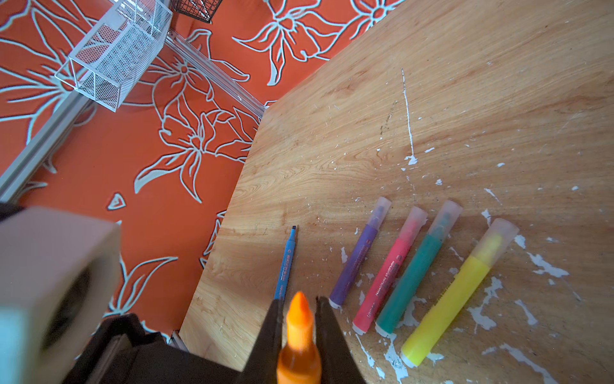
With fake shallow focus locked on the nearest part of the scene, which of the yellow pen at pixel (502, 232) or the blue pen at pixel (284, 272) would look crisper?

The yellow pen.

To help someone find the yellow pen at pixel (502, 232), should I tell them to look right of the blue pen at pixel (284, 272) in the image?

Yes.

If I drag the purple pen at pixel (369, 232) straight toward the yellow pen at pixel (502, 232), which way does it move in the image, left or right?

Right.

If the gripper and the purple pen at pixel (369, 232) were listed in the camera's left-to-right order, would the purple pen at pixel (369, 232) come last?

Yes.

